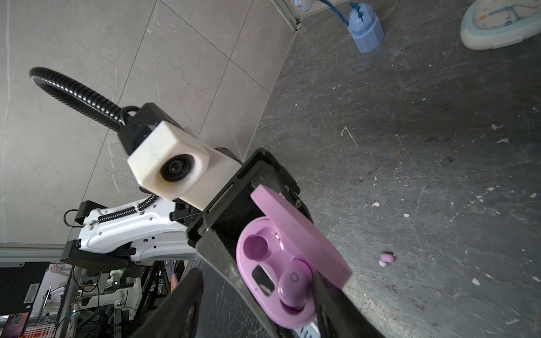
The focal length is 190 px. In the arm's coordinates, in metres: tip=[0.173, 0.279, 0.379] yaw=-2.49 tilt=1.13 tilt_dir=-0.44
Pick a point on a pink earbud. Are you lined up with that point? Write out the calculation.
Pink earbud: at (296, 278)
Going straight down, the gripper lands at: (274, 276)
Offset right in the picture ≈ 0.012 m
Offset up in the picture ≈ -0.001 m
Picture right, in the arm's axes = (cos(yaw), sin(yaw)) = (cos(-2.49), sin(-2.49)) = (-0.795, -0.606)
Picture up, in the arm's axes = (-sin(yaw), cos(yaw)) = (0.606, -0.795)
Move = offset right × picture right + offset up × picture up = 0.012 × (-0.795, -0.606) + (-0.001) × (0.606, -0.795) = (-0.010, -0.006) m
Goal = tip + move = (0.173, 0.279) + (-0.010, -0.006) = (0.163, 0.273) m
Distance to move = √((-0.010)² + (-0.006)²) = 0.012 m
Lined up (within 0.02 m)? 0.012 < 0.02, so yes
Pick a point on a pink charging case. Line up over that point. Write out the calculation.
Pink charging case: at (284, 249)
Going straight down, the gripper lands at: (274, 276)
Offset right in the picture ≈ 0.003 m
Offset up in the picture ≈ 0.013 m
Picture right, in the arm's axes = (cos(yaw), sin(yaw)) = (cos(-2.49), sin(-2.49)) = (-0.795, -0.606)
Picture up, in the arm's axes = (-sin(yaw), cos(yaw)) = (0.606, -0.795)
Move = offset right × picture right + offset up × picture up = 0.003 × (-0.795, -0.606) + 0.013 × (0.606, -0.795) = (0.005, -0.012) m
Goal = tip + move = (0.173, 0.279) + (0.005, -0.012) = (0.178, 0.267) m
Distance to move = √(0.005² + (-0.012)²) = 0.013 m
Lined up before the move (within 0.02 m)? 0.013 < 0.02, so yes
